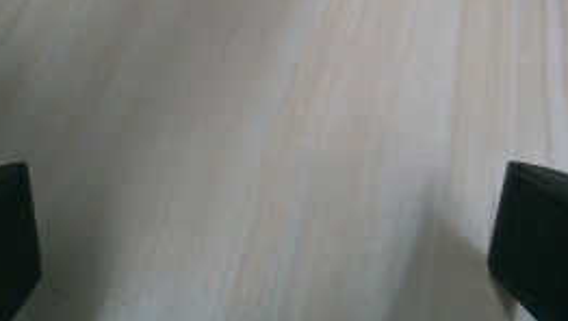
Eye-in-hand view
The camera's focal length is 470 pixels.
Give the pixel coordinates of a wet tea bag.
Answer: This photo doesn't show any wet tea bag.
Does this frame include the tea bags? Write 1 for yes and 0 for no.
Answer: 0
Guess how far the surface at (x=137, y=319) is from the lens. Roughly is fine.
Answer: 9 centimetres
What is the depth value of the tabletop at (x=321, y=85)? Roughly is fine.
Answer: 12 centimetres
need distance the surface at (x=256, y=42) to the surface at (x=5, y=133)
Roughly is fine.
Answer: 7 centimetres
